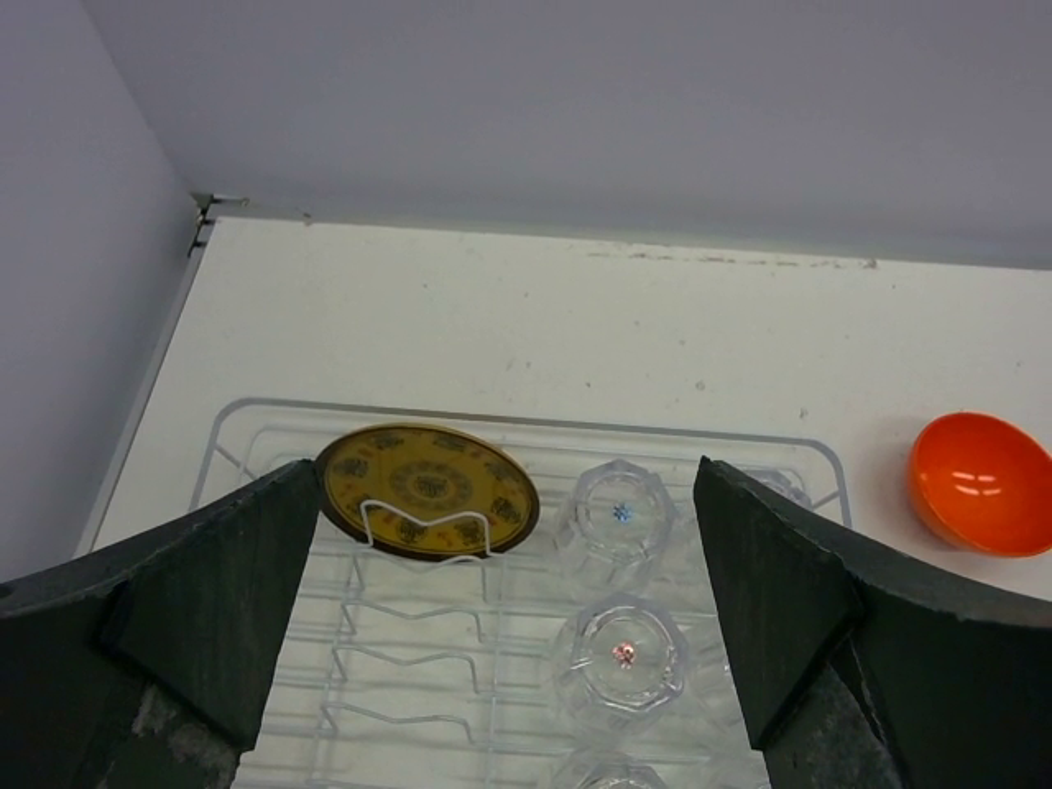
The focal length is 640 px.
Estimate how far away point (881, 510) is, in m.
0.508
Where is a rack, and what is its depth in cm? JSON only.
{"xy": [411, 681], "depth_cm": 43.6}
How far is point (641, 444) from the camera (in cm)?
52.8
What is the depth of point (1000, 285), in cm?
62.6
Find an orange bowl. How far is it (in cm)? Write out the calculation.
Location: (980, 475)
Opposite edges: (979, 415), (979, 549)
Apparent size = 549 − 415 = 134 px
Actual size ≈ 10.3 cm
Depth = focal length × actual size ÷ apparent size = 640 × 10.3 ÷ 134 = 49.2 cm
